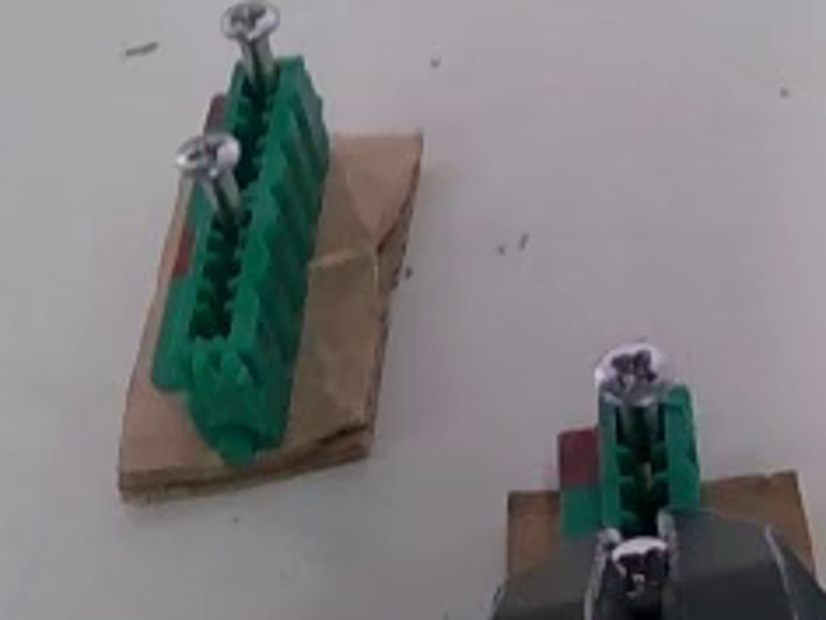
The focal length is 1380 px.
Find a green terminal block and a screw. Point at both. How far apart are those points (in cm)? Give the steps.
Green terminal block: at (232, 317), depth ≈ 12.4 cm
Screw: at (246, 19), depth ≈ 13.9 cm
Offset in the image plane ≈ 3.2 cm
Depth offset = 13.9 - 12.4 = 1.5 cm
Total distance = √(offset in the image plane² + depth offset²) = √(3.2² + 1.5²) = 3.5 cm
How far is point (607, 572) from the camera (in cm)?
9.6
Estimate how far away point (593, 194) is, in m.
0.140
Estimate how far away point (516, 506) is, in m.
0.121
